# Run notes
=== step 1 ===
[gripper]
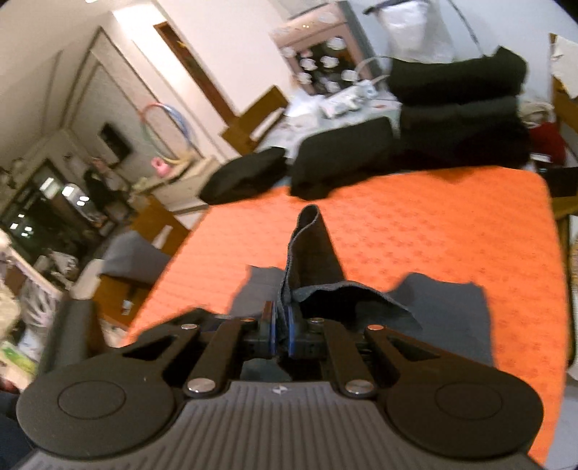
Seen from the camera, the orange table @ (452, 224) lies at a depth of 337 mm.
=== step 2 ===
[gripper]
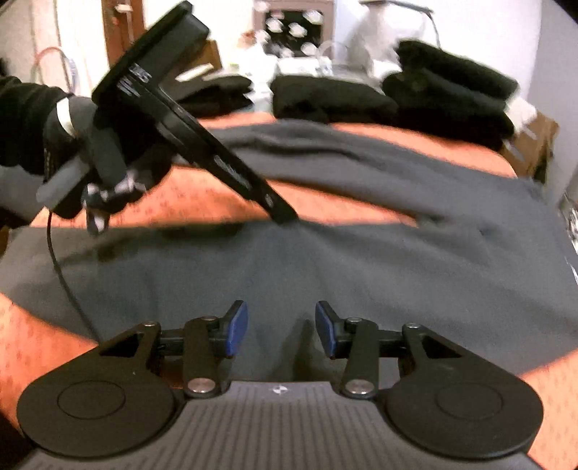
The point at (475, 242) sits 230 mm from the camera.
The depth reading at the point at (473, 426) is 35 mm.
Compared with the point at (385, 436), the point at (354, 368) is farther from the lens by 24 mm.
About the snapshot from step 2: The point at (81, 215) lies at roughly 293 mm from the camera.
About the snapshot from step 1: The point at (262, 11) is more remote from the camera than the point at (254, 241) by 313 mm.
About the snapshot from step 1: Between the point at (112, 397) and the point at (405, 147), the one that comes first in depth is the point at (112, 397).
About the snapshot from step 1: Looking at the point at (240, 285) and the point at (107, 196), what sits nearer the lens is the point at (240, 285).
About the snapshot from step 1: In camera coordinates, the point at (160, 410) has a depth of 45 mm.
